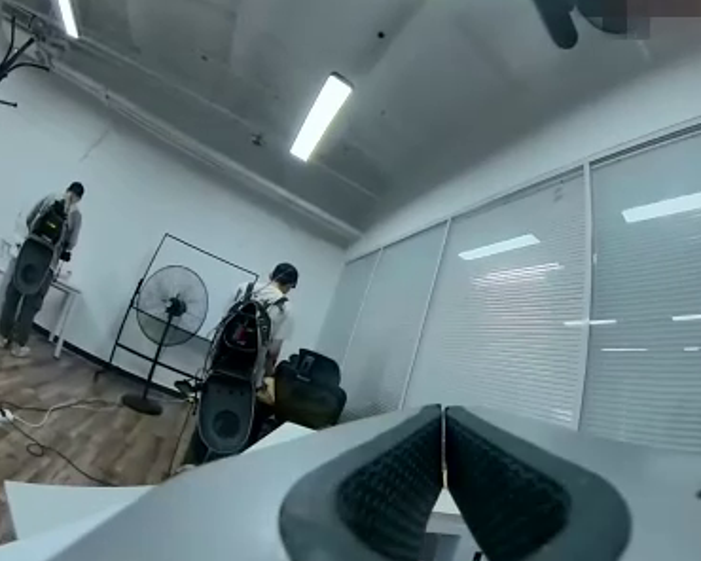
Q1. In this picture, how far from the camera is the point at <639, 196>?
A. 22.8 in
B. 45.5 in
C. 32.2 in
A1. C

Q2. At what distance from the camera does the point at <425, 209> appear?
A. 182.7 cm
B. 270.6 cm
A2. B

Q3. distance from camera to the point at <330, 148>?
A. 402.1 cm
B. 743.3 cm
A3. A

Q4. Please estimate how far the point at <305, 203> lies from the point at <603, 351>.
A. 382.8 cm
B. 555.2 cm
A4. A

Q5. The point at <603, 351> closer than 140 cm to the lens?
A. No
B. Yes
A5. B

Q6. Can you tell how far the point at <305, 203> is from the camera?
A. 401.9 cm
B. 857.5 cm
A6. A

